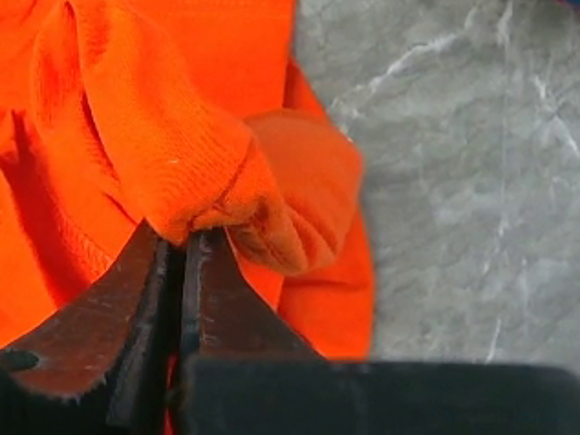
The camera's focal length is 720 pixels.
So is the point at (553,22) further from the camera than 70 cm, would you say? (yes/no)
no
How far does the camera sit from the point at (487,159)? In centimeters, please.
Depth: 33.5 cm.
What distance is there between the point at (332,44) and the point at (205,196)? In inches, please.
Close to 8.6 in.
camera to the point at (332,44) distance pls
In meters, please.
Roughly 0.334 m.
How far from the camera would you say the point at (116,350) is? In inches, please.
About 3.2 in from the camera.
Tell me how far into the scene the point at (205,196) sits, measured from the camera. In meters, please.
That's 0.134 m.
